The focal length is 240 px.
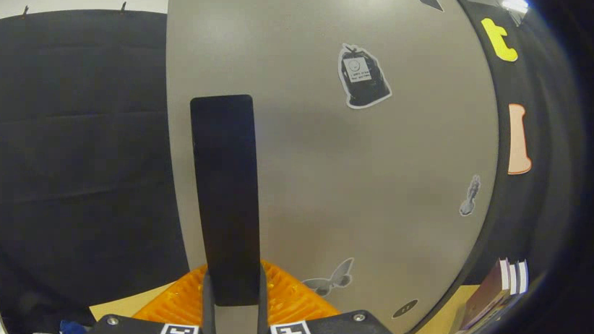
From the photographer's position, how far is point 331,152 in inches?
5.90

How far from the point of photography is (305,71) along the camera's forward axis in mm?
145

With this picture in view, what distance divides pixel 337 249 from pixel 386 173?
66 mm

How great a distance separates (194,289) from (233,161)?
7.7 cm

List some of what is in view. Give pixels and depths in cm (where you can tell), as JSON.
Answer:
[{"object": "cabinet door", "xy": [334, 131], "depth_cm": 14.9}, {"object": "black cloth wall", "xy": [45, 153]}]

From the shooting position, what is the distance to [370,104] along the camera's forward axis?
0.147 metres

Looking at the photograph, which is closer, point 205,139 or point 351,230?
point 205,139

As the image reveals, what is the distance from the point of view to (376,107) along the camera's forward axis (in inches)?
5.79

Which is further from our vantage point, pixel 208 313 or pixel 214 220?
pixel 214 220

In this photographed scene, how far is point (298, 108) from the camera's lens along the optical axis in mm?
147

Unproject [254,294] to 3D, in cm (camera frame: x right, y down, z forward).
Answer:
(-2.0, 8.5, 11.7)

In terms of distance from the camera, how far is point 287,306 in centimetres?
8.7

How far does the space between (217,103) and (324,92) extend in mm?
76

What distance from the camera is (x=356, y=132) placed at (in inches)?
5.86

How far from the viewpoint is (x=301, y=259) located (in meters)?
0.154

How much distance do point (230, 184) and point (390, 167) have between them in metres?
0.104

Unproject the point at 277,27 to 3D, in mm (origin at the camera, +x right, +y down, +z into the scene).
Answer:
(-7, -111, 138)

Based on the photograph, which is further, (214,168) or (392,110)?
(392,110)
